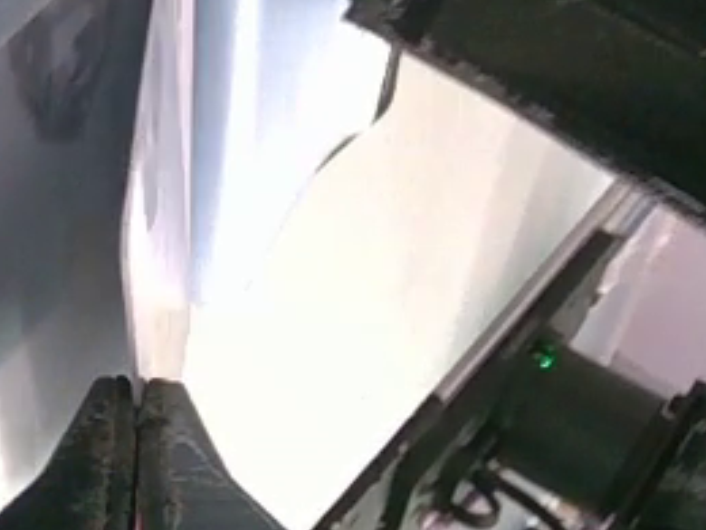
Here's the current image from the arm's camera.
**Question:** What depth does the camera see the spot at (462, 273) at? Tell me briefly.
**Answer:** The spot at (462, 273) sits 419 mm from the camera.

**Question:** Please report the distance between the lens and the spot at (514, 31). Answer in a sentence.
**Answer:** The spot at (514, 31) has a depth from the camera of 203 mm.

**Question:** How far away does the spot at (644, 101) sit from the point where this was shot? Answer in a sentence.
**Answer:** The range from the camera to the spot at (644, 101) is 209 mm.

**Question:** how far away is the spot at (691, 324) from the camera in this shot
Answer in a sentence.
**Answer:** The range from the camera to the spot at (691, 324) is 844 mm.

**Question:** distance from camera to the spot at (1, 188)? Answer in a sentence.
**Answer:** From the look of it, the spot at (1, 188) is 132 mm from the camera.

**Question:** Compare the spot at (126, 487) with the spot at (139, 93): which one is closer to the camera? Answer in a sentence.
**Answer:** Of the spot at (126, 487) and the spot at (139, 93), nearest the camera position is the spot at (126, 487).

